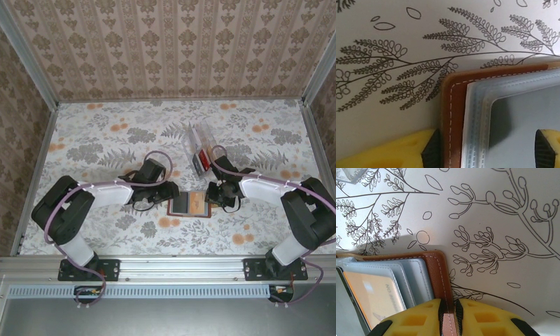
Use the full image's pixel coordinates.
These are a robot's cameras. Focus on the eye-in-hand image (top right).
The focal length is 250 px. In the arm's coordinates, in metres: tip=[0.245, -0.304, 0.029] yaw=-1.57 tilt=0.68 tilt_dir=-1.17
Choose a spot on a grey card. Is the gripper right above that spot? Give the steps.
Grey card: pixel (530, 113)
Going straight down, the gripper lands at: (482, 136)
Error right in the picture ≈ 0.024 m
Error up in the picture ≈ 0.003 m
Picture right, in the arm's axes = (cos(yaw), sin(yaw)) = (cos(-1.57), sin(-1.57)) = (0.001, -1.000)
Picture up, in the arm's axes = (-sin(yaw), cos(yaw)) = (1.000, 0.001)
Move = error right * picture right + error up * picture up = 0.024 * (0.001, -1.000) + 0.003 * (1.000, 0.001) = (0.003, -0.024) m
Target = tip + move = (0.245, -0.304) + (0.003, -0.024) = (0.248, -0.328) m
Length of the move = sqrt(0.003^2 + (-0.024)^2) = 0.024 m
Lined up (within 0.02 m)? 0.024 >= 0.02, so no
